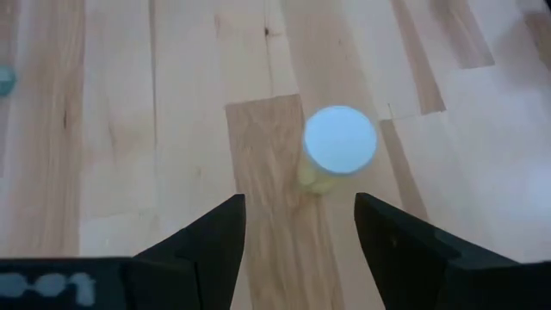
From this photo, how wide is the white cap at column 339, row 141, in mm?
~27mm
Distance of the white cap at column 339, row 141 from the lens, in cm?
~10.2cm
